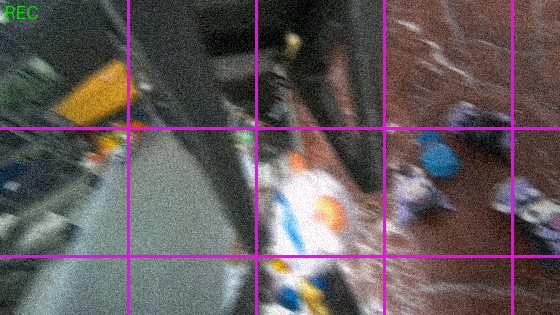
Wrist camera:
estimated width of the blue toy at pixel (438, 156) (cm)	3.0
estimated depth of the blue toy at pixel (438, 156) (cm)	25.2
